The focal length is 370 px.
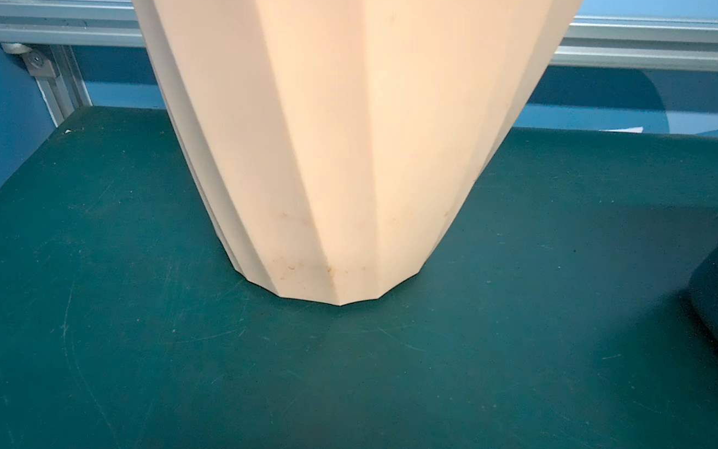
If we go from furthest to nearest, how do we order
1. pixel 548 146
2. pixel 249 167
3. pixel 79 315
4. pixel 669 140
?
pixel 669 140 > pixel 548 146 > pixel 79 315 > pixel 249 167

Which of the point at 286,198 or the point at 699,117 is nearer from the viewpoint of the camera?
the point at 286,198

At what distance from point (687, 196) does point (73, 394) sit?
0.428 m

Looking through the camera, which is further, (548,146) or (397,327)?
(548,146)

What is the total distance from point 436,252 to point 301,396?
124mm

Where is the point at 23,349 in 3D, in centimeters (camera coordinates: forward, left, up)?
(16.0, 17.6, -6.1)

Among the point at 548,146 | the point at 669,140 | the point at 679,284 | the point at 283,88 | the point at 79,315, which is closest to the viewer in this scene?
the point at 283,88

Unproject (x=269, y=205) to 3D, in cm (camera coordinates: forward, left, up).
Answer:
(15.1, 3.8, 0.7)

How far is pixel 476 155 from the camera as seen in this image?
6.40 inches

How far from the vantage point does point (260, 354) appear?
17.7 cm

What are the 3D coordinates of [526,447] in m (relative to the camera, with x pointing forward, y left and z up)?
(0.170, -0.071, -0.091)

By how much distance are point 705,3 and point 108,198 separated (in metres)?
0.495

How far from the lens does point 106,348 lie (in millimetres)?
167

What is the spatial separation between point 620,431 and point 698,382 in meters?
0.057

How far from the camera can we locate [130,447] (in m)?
0.137

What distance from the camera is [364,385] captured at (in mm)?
175

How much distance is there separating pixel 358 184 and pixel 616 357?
6.65 inches

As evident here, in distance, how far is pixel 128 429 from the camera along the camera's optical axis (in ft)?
0.467

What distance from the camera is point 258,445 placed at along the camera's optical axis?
0.485ft

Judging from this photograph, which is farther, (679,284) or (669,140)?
(669,140)

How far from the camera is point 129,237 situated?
8.79 inches

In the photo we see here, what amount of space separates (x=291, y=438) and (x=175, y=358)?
0.227ft

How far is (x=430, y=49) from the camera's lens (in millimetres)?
109
